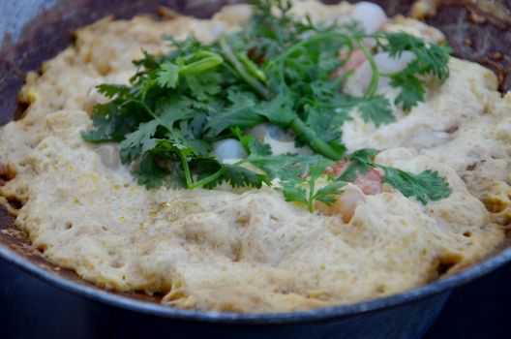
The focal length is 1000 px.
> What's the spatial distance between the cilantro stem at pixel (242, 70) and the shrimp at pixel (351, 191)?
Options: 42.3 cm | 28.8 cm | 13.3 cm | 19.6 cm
13.3 cm
